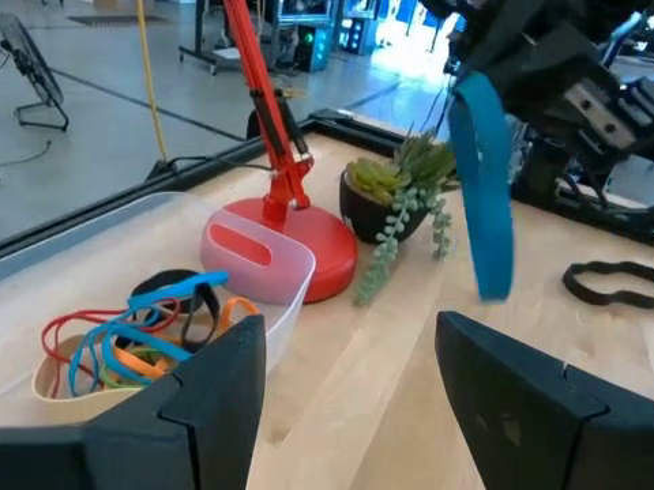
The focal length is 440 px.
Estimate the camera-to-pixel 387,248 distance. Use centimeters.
Approximately 43.4 centimeters.
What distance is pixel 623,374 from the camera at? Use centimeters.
Approximately 38.4 centimeters.
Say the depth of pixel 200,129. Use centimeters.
Approximately 300.8 centimeters.
